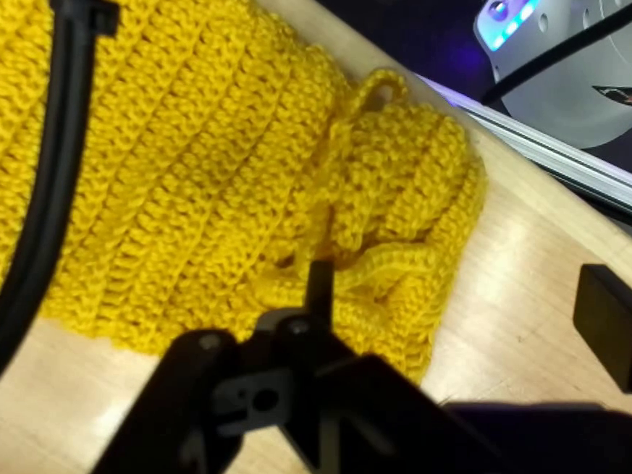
Question: The spot at pixel [368, 243] is how far from the camera in inches?
Answer: Somewhere near 8.7 inches.

Question: The spot at pixel [303, 282] is how far from the camera in inches?
Answer: Somewhere near 8.9 inches.

Question: The spot at pixel [86, 461] is how far from the camera in inches?
Answer: Somewhere near 10.7 inches.

Question: The spot at pixel [148, 64] is how far from the camera in inches?
Answer: Somewhere near 9.9 inches.

